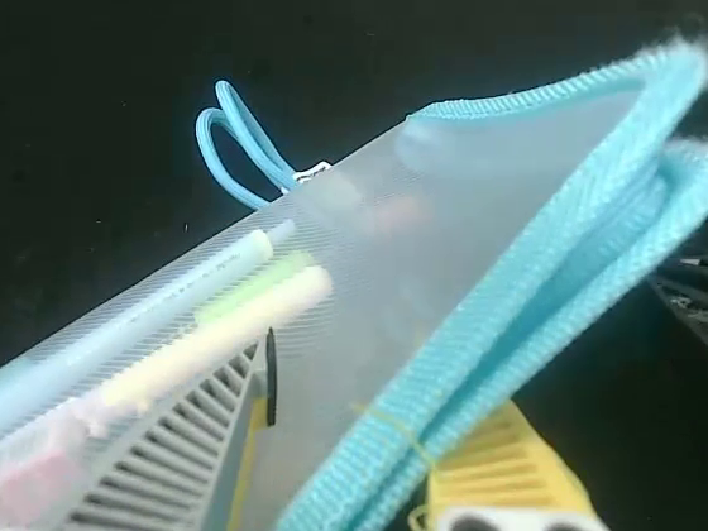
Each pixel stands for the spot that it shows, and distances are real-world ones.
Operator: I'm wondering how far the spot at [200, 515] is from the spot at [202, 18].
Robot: 31.5 cm
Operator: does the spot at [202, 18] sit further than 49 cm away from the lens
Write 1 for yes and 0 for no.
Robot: 0
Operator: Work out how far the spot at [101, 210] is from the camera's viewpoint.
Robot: 24.8 cm
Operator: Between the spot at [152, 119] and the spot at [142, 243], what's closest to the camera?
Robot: The spot at [142, 243]
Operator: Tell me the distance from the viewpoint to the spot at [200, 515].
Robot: 8.2 cm
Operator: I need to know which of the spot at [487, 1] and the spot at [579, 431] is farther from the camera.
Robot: The spot at [487, 1]
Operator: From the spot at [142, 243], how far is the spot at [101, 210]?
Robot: 2.6 cm
